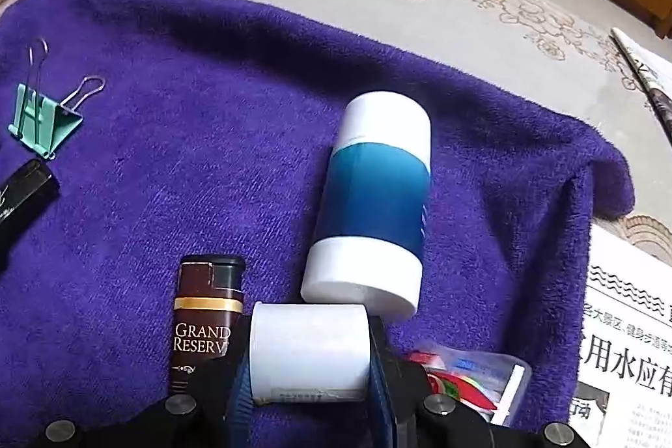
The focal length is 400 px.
Question: Given a 0.059 metres finger opening, is the small white-capped bottle located at x=309, y=355 narrow enough?
Answer: Yes.

Question: For the small white-capped bottle located at x=309, y=355 to reach the purple towel located at x=203, y=95, which depth direction relative to the camera is needed: farther or closer?
Answer: farther

Question: Which way along the image's horizontal axis does the small white-capped bottle located at x=309, y=355 need to go to meet the purple towel located at x=203, y=95? Reply with left or right.
Answer: left

Question: What 3D move in camera directions (left/right, up/down, forward/back) takes the green binder clip located at x=43, y=118 to the position of the purple towel located at x=203, y=95? Report lengths in meters. Roughly is fine. Use signs: + is right and up and forward.
Answer: 0.07, 0.01, 0.03

Question: To bring the small white-capped bottle located at x=309, y=355 over to the green binder clip located at x=43, y=118, does the robot need to move it down or up in the image?
Answer: up

